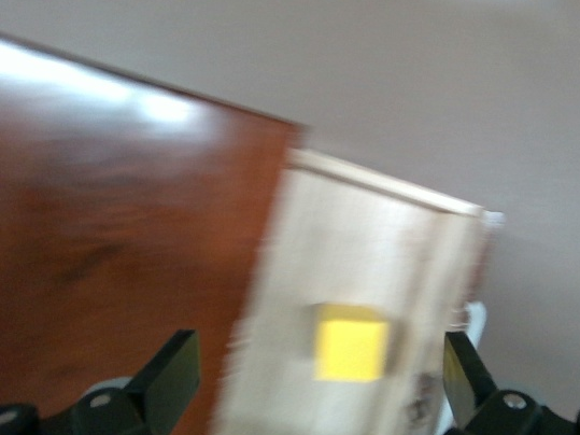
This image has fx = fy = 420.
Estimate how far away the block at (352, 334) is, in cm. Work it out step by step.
True size ≈ 6.3 cm
Opposite edges: (349, 381), (354, 306)
Apparent size = sqrt((354 - 349)^2 + (381 - 306)^2) = 75 px
Distance = focal length * true size / apparent size = 420 * 6.3 / 75 = 35.3 cm
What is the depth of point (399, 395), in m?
0.370
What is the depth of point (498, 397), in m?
0.107
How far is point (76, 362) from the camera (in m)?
0.283
